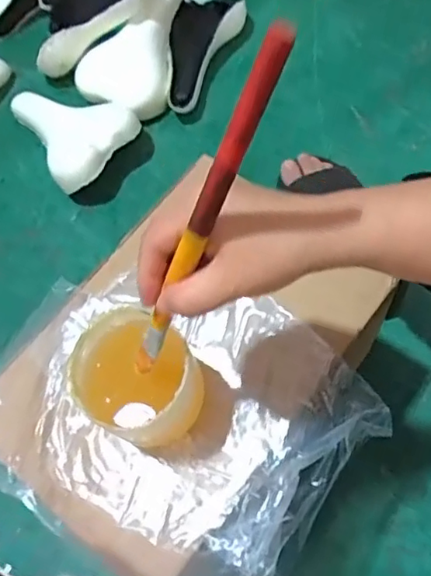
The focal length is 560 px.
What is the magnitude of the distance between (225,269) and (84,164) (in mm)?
580

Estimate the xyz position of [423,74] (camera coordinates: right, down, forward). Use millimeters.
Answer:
(349, -357, 937)

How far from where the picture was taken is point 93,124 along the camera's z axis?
0.866 m

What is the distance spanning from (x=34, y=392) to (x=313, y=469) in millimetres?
253

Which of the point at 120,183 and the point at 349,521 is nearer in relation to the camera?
the point at 349,521

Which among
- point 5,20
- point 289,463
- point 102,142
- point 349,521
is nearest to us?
point 289,463

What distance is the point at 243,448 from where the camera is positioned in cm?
47.6

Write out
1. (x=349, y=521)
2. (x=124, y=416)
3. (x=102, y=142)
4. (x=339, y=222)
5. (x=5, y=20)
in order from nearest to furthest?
(x=339, y=222) < (x=124, y=416) < (x=349, y=521) < (x=102, y=142) < (x=5, y=20)

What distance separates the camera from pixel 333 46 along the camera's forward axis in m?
0.965

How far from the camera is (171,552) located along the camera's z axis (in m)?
0.450

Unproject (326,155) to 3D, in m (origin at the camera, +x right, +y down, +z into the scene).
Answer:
(0.172, -0.206, 0.870)

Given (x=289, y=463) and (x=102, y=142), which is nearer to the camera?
(x=289, y=463)

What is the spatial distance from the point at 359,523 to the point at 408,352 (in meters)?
0.222

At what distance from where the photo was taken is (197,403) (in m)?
0.494

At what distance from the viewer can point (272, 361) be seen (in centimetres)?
50.3

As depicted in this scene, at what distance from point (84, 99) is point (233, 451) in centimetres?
71.5

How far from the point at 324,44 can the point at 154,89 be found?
31.0 centimetres

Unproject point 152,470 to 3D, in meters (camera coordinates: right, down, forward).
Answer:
(-0.053, 0.156, 0.479)

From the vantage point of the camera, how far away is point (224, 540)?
0.450 metres

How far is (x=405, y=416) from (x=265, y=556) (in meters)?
0.341

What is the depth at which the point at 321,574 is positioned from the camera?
0.644 meters

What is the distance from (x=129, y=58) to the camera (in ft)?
2.955

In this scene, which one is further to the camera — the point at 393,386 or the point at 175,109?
the point at 175,109
